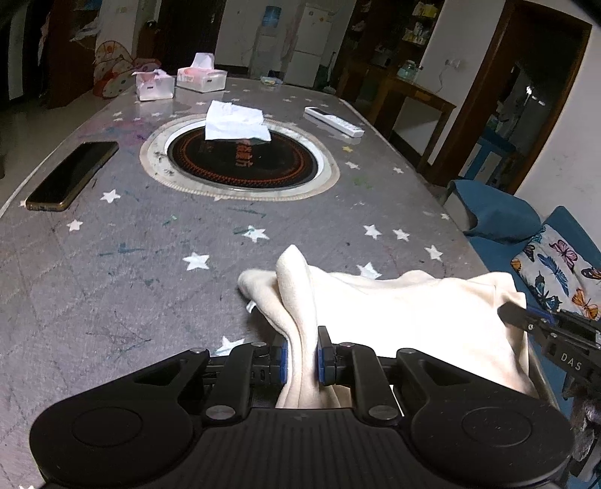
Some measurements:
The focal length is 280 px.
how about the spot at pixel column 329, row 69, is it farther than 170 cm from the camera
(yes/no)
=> Yes
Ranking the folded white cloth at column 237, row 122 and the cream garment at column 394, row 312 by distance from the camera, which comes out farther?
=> The folded white cloth
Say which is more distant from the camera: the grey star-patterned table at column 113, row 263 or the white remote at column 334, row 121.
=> The white remote
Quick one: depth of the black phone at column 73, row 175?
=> 25.8 cm
